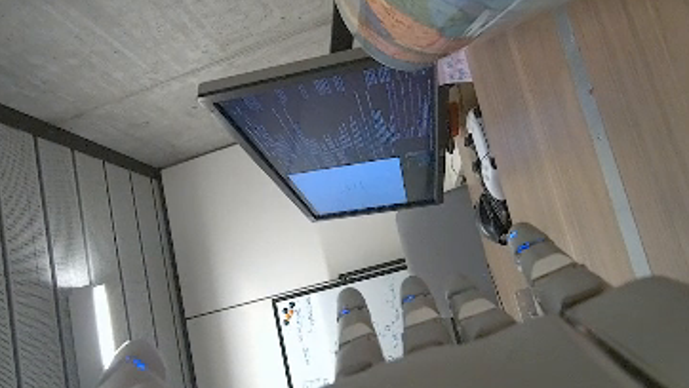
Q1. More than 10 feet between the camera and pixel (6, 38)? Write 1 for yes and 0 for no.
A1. 0

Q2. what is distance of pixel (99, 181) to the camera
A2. It's 7 feet away.

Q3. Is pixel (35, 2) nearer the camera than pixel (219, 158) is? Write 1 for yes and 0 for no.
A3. 1

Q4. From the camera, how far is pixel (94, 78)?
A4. Depth: 6 feet.

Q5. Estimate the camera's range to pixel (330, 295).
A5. Approximately 7 feet.

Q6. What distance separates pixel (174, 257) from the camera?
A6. Pixel (174, 257) sits about 8 feet away.

